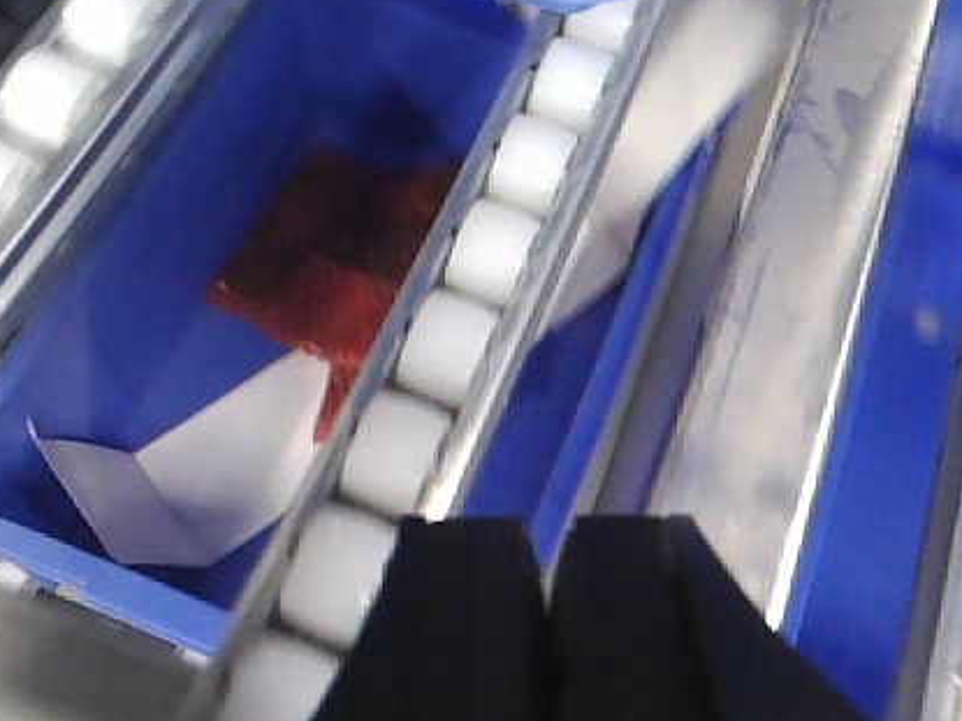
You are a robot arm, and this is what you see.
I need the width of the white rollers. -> 2.2 cm
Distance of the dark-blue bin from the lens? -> 83.3 cm
